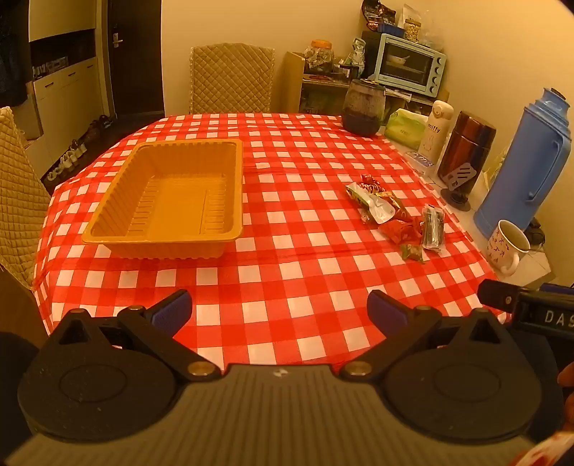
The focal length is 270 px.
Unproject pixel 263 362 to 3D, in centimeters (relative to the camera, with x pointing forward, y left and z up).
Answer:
(25.9, 1.6, -14.6)

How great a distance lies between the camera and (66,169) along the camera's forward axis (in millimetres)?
1799

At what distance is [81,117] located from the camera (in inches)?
82.06

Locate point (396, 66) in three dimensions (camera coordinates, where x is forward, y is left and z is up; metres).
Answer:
(1.189, -0.655, 0.890)

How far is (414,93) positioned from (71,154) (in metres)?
2.795

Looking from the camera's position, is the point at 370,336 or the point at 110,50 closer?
the point at 370,336

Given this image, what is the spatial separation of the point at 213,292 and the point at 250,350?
90 mm

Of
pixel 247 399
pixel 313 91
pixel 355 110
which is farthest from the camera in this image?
pixel 313 91

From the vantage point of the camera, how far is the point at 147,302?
11.63 inches

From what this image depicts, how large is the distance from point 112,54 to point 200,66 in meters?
2.340

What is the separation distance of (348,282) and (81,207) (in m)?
0.490

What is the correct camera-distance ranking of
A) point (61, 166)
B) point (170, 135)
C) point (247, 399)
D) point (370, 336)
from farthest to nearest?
point (61, 166)
point (170, 135)
point (370, 336)
point (247, 399)

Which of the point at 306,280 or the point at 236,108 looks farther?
the point at 236,108

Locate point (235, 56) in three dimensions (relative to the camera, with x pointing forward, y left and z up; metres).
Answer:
(1.148, 0.224, 0.863)

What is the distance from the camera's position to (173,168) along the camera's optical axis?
1.634ft

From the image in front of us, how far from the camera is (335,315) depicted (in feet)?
1.022

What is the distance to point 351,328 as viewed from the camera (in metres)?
0.298

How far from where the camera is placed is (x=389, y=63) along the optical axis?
1173mm

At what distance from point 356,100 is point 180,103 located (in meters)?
1.194

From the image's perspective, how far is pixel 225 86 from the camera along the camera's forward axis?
4.040 ft

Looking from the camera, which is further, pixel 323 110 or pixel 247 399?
pixel 323 110

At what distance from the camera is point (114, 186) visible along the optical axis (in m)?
0.363

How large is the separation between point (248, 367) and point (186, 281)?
0.291 m
